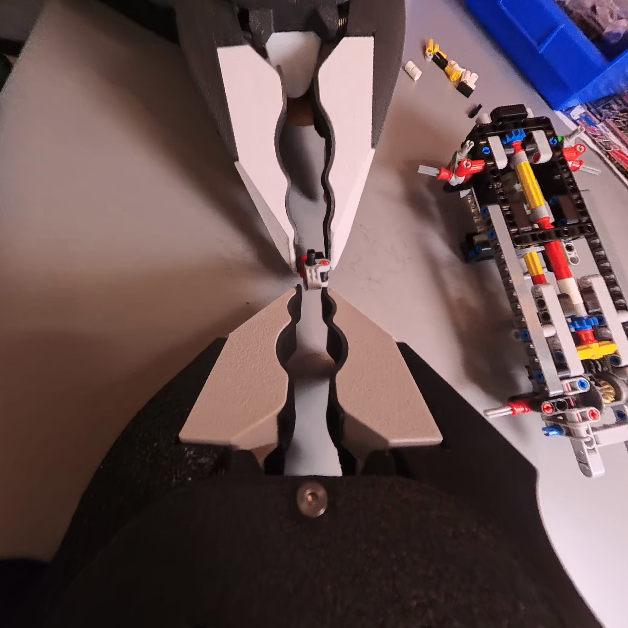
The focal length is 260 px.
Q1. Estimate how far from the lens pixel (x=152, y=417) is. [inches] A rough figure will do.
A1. I'd say 3 inches.

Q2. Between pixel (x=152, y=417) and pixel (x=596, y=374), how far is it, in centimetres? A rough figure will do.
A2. Close to 23 centimetres.

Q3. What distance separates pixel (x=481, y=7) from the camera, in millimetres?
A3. Somewhere near 311 millimetres.

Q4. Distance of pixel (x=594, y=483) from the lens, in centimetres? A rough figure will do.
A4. Close to 18 centimetres.

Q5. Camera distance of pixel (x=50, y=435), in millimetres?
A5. The camera is 122 millimetres from pixel (x=50, y=435).

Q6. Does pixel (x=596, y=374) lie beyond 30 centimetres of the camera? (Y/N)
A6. N

